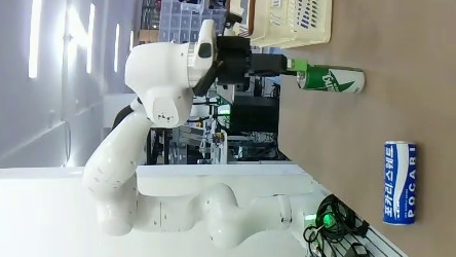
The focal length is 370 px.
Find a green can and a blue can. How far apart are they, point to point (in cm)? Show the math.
Green can: pixel (348, 80), depth ≈ 72.5 cm
Blue can: pixel (401, 154), depth ≈ 56.2 cm
Gap in the image plane ≈ 17.1 cm
Depth gap = 72.5 − 56.2 = 16.3 cm
Total distance = √(gap in the image plane² + depth gap²) = √(17.1² + 16.3²) = 23.6 cm
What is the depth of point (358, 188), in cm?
77.2
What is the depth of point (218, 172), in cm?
208.0
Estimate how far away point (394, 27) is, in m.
0.609
